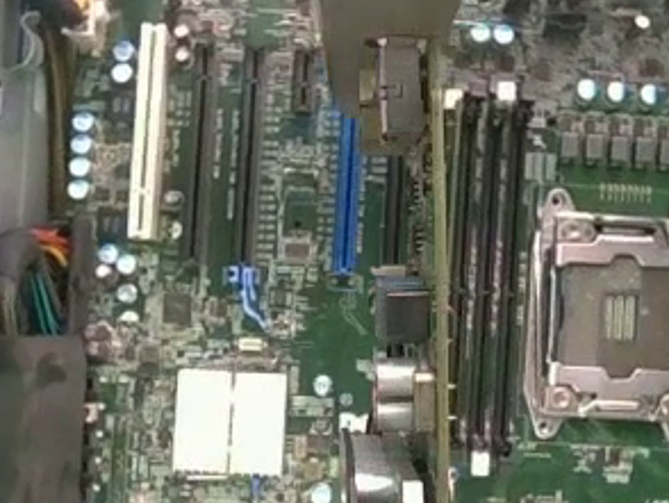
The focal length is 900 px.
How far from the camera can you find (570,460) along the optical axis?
14.70 inches

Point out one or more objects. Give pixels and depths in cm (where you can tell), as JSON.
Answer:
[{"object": "gpu", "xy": [413, 440]}, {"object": "green motherboard", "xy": [240, 278], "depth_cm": 38.2}, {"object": "CPU socket", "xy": [617, 326], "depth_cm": 37.4}]

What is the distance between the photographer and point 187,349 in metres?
0.383

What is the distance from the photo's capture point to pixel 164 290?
388mm

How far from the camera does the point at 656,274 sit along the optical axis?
1.237 feet

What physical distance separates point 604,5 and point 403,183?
0.114m

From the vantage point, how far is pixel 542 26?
0.387m

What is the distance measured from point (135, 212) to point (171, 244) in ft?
0.068

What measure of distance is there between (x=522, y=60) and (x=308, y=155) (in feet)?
0.329

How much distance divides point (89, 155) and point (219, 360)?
113 millimetres

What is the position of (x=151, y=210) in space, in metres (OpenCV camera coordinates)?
(-0.079, -0.017, 0.391)

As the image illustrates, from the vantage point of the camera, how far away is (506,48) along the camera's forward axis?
38.8 centimetres

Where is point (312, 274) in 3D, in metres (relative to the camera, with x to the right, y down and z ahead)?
(-0.009, 0.010, 0.383)

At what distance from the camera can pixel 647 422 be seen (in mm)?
374

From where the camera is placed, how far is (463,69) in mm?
389
